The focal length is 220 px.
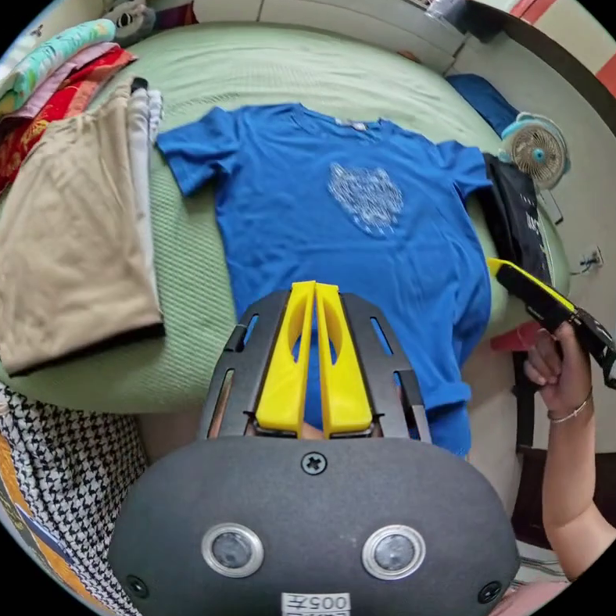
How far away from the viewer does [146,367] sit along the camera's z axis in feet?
0.71

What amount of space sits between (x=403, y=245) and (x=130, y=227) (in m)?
0.37

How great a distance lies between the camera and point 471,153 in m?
0.36

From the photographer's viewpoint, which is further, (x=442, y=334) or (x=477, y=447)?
(x=477, y=447)

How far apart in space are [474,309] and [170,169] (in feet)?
1.81

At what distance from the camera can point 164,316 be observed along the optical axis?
22.8cm

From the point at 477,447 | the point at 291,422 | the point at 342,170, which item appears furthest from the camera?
the point at 477,447

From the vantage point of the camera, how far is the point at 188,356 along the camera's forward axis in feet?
0.77

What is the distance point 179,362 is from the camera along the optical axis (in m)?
0.23

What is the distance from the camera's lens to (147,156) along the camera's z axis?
197 mm

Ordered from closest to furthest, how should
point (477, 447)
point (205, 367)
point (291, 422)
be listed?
1. point (291, 422)
2. point (205, 367)
3. point (477, 447)

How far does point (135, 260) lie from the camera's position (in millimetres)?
194

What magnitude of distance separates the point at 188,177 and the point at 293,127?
0.702 feet

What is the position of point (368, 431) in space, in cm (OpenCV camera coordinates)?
(1.9, 4.1, 6.4)

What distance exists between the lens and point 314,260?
279 millimetres

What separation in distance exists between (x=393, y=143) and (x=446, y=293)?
0.34 m

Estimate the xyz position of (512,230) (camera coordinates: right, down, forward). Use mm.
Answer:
(424, -157, 314)

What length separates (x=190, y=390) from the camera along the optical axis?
0.24 metres

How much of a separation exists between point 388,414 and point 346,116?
20.94 inches

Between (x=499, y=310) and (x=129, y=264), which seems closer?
(x=129, y=264)

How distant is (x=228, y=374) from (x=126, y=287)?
20.5 cm

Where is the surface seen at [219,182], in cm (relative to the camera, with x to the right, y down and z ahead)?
(-12.3, -16.8, 25.6)

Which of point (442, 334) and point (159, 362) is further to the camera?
point (442, 334)
